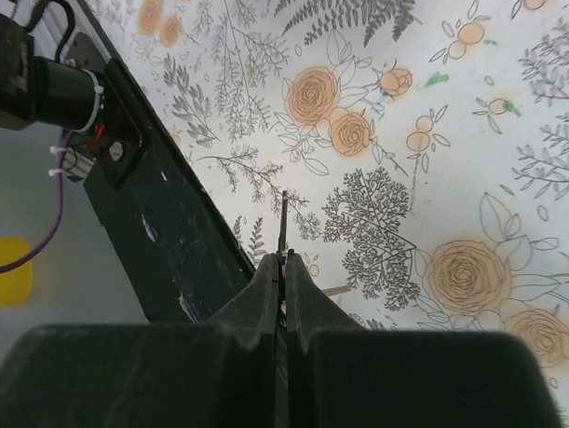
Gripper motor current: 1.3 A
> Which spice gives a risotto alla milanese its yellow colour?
Saffron.
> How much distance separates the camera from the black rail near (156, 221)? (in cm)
33.7 cm.
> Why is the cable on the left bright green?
It isn't green; it's purple.
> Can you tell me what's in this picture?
A dark gripper points over a white surface patterned with orange flowers and dark leafy sprigs, with a black edge, some dark equipment and a purple cable on the left.
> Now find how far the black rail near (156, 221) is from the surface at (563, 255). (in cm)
30.0 cm.
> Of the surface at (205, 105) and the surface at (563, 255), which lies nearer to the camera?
The surface at (563, 255).
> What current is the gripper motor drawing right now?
The gripper motor is drawing 1.3 A.
